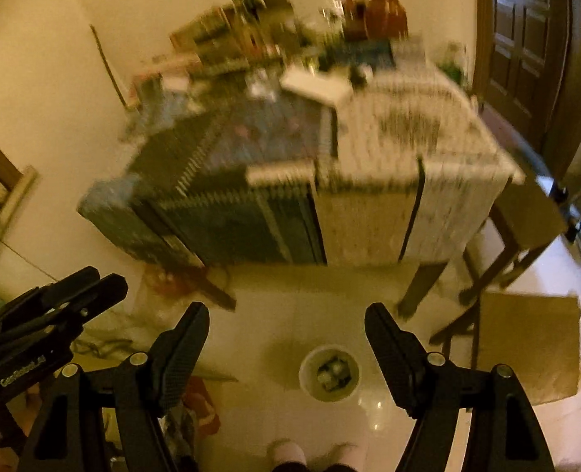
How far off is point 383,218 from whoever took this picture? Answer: 32.5 centimeters
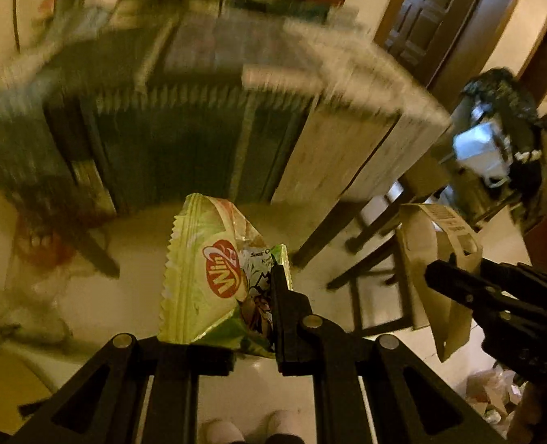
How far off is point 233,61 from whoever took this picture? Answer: 22.8 centimeters
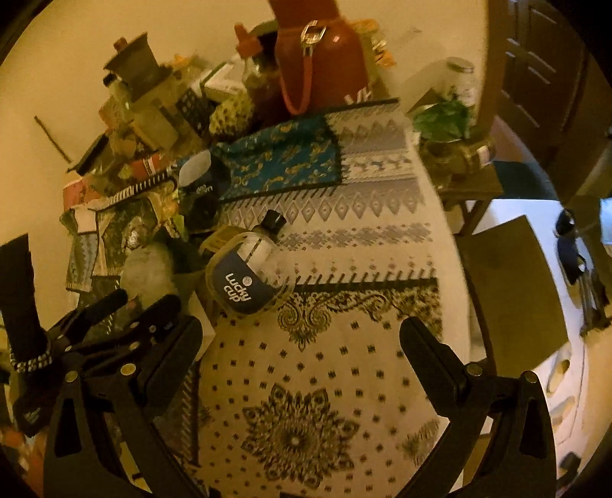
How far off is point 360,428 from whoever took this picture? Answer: 14.7 centimeters
